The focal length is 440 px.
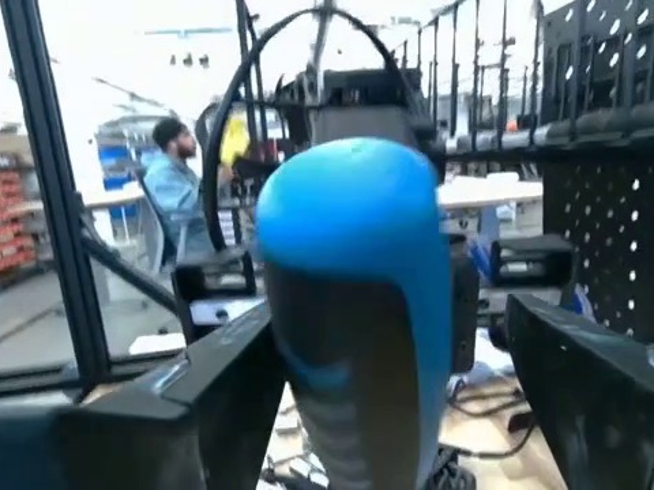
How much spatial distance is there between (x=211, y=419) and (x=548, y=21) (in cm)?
47.7

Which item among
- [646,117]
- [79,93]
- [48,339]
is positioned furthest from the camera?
[79,93]

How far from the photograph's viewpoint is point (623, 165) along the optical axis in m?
0.35

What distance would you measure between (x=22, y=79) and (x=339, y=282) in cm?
69.3

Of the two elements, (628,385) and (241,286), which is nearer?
(628,385)

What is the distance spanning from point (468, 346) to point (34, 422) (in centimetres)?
17.9

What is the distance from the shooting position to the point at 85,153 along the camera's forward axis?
406.6 cm

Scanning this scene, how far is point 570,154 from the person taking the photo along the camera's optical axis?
1.259 ft

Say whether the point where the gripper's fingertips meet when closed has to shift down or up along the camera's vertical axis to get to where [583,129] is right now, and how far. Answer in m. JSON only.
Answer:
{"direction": "up", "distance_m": 0.112}

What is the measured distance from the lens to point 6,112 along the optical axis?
13.340 ft

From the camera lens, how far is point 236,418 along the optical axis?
0.08 meters

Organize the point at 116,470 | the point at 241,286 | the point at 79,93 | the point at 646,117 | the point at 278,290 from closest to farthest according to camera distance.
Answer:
the point at 116,470 → the point at 278,290 → the point at 241,286 → the point at 646,117 → the point at 79,93

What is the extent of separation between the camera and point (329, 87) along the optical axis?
0.25 meters

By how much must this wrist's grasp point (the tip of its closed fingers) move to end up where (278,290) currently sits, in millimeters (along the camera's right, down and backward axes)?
(-24, -11, 34)

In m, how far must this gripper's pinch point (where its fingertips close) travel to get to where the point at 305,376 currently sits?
0.03

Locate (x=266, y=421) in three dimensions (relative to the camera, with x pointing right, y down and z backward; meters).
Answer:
(-0.013, 0.038, -0.096)

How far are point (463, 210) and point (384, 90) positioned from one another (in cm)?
203.1

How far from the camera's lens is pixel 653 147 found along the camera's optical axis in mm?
310

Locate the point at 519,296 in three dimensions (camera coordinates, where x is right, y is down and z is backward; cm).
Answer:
(4.5, 1.2, -10.2)

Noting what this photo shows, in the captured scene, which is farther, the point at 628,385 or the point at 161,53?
the point at 161,53

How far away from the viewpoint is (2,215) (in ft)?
13.59

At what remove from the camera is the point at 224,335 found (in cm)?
8.2

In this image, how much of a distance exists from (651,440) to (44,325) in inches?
155.49

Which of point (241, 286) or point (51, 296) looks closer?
point (241, 286)

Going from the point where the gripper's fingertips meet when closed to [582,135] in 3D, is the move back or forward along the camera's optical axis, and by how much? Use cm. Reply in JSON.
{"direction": "forward", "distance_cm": 24.3}

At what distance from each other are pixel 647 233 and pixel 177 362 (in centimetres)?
37.5

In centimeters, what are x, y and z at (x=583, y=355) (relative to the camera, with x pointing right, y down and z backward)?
(4.5, 1.9, -7.4)
